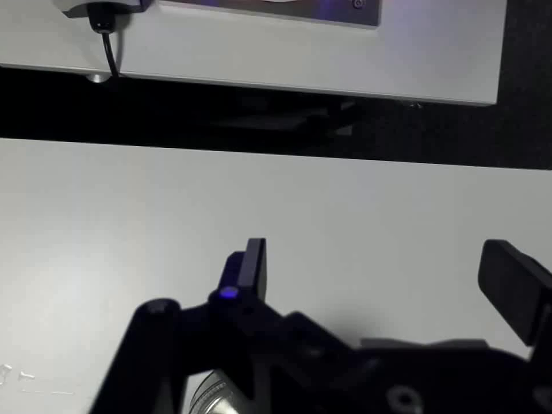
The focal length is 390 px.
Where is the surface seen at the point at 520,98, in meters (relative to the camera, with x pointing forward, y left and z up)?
(1.328, -0.850, 0.378)

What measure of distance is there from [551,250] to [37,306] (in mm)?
692

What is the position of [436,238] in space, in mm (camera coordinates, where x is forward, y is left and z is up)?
(531, -221, -43)

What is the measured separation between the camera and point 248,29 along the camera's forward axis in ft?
1.556

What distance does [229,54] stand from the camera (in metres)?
0.475

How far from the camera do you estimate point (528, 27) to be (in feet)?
4.292

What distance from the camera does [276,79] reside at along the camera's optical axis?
484mm

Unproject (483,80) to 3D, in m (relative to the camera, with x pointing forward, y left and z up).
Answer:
(0.509, -0.276, 0.168)

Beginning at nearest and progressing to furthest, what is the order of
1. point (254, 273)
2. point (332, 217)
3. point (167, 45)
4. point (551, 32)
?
1. point (254, 273)
2. point (167, 45)
3. point (332, 217)
4. point (551, 32)

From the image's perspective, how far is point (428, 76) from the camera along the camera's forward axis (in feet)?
1.644

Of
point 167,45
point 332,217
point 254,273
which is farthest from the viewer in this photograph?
point 332,217

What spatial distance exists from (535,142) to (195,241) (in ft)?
4.436

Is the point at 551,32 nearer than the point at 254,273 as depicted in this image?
No

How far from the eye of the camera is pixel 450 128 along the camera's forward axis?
4.300 feet

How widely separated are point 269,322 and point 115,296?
1.490 ft

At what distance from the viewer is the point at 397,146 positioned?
129.7cm

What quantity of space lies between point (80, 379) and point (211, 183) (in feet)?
0.973

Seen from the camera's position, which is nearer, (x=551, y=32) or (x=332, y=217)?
(x=332, y=217)

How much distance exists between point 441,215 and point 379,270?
0.114 meters

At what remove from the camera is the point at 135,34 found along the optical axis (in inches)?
18.26

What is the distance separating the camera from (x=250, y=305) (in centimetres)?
11.0

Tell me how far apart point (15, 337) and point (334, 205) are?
1.401 ft

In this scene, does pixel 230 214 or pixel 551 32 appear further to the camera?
pixel 551 32
